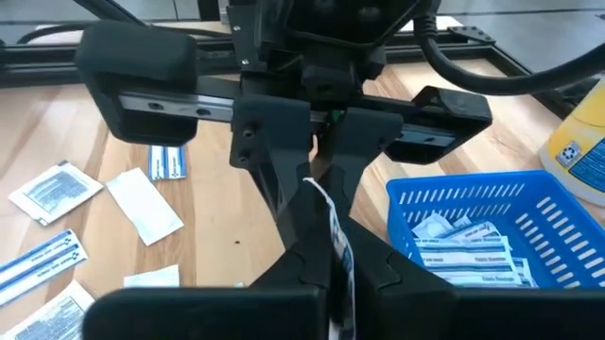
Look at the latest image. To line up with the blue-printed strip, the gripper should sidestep left.
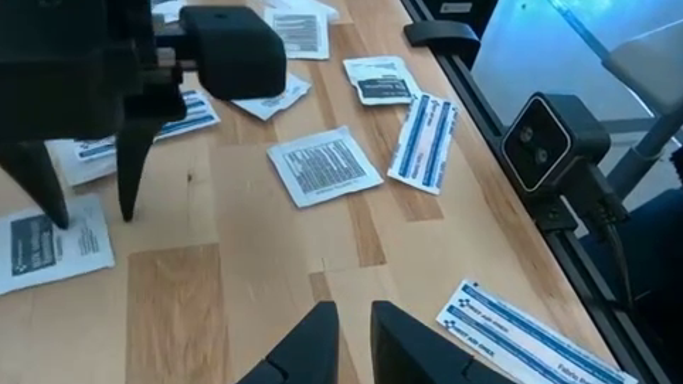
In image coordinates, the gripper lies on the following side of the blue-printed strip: left.
